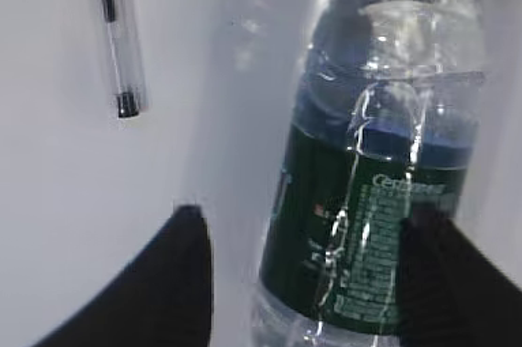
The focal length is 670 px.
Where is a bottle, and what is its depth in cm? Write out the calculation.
Pixel: (383, 119)
Endpoints: (296, 104), (470, 147)
Apparent span = √((470 - 296)² + (147 - 104)²) = 179 px
Actual span ≈ 5.6 cm
Depth = focal length · actual span / apparent span = 670 · 5.6 / 179 = 21.0 cm
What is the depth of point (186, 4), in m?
0.26
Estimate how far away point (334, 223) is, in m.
0.20
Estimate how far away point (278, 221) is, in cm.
21.7
